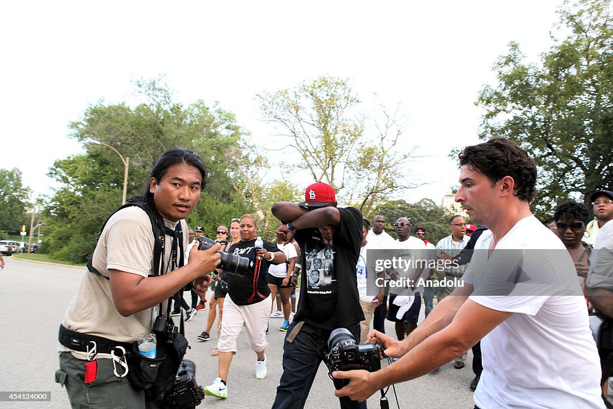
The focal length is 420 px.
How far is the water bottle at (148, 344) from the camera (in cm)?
211.1
